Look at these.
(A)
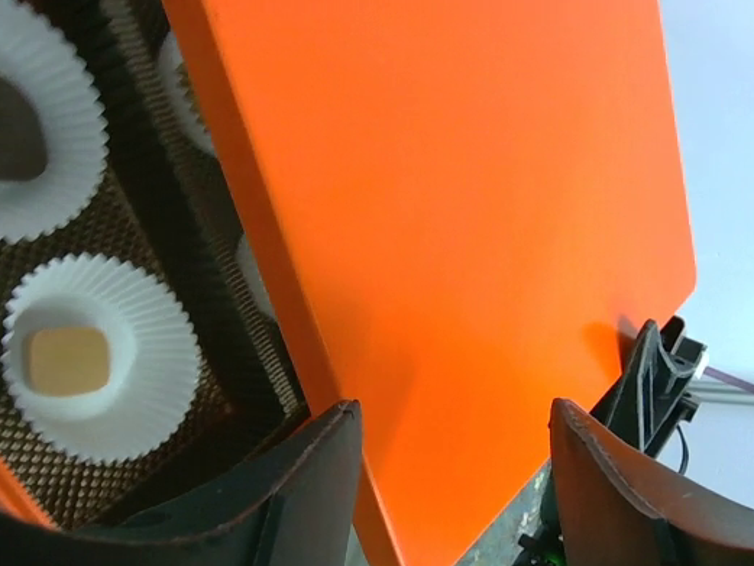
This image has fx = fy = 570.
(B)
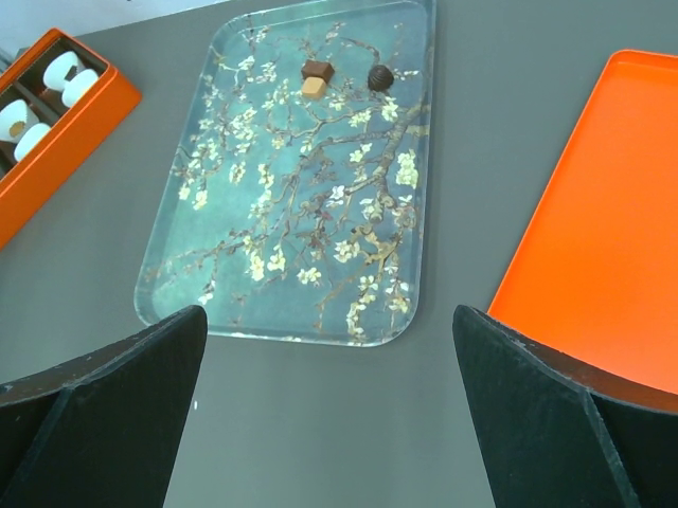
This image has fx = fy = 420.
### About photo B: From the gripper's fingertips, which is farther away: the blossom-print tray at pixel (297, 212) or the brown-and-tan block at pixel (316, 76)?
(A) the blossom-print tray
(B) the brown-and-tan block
B

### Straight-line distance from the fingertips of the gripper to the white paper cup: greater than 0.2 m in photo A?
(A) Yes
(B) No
B

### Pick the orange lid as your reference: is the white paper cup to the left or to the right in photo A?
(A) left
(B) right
A

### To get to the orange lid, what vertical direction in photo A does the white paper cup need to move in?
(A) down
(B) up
B

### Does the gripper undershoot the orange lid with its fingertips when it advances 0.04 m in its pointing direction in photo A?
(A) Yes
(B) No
A

